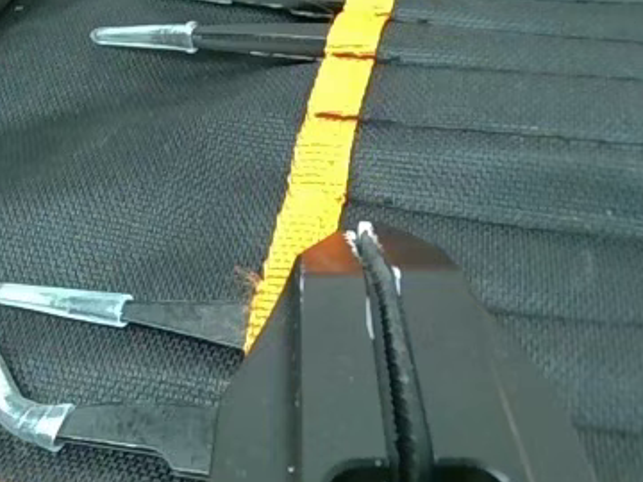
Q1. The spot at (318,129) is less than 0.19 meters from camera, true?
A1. yep

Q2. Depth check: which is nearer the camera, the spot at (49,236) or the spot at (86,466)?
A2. the spot at (86,466)

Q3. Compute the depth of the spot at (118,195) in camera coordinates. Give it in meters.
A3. 0.116 meters

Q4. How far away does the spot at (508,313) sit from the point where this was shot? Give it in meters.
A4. 0.103 meters

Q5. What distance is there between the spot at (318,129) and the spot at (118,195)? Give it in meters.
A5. 0.036 meters

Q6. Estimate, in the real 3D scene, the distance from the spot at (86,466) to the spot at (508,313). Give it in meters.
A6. 0.062 meters

